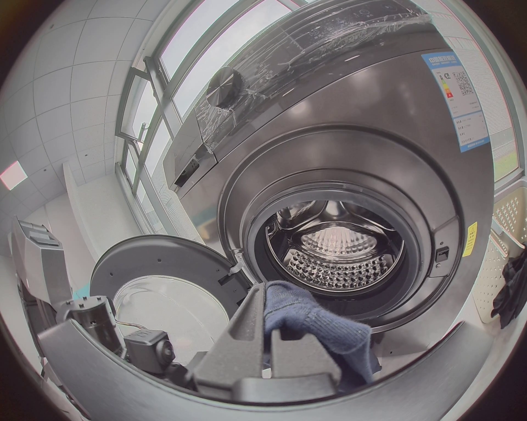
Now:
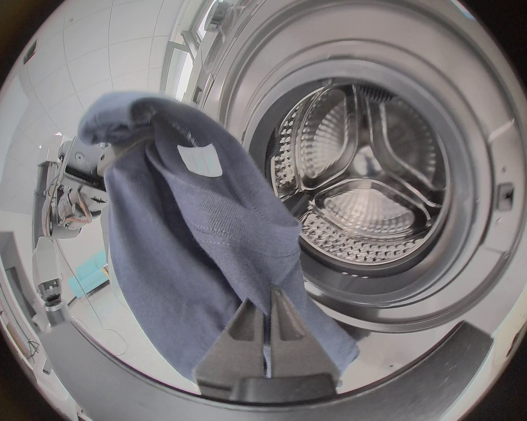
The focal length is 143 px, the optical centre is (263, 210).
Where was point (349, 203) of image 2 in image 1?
[324, 237]
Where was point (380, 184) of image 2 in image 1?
[348, 221]
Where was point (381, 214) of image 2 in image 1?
[351, 242]
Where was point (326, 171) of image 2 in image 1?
[301, 216]
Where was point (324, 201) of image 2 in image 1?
[302, 238]
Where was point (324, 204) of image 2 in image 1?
[301, 240]
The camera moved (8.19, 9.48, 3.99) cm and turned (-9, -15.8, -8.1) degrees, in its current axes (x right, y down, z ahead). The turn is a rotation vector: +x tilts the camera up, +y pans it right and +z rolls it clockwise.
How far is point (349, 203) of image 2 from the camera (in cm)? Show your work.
Same point in image 1: (324, 237)
Lens distortion: too large to triangulate
Estimated depth ~ 41.2 cm
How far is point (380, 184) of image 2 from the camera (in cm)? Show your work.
Same point in image 1: (348, 221)
Lens distortion: too large to triangulate
Estimated depth ~ 31.2 cm
